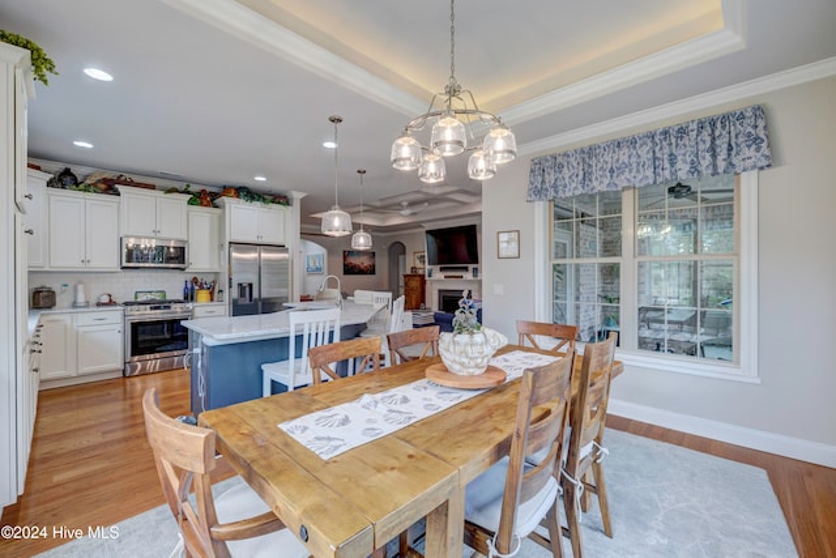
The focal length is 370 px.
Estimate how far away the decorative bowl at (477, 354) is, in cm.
174.0
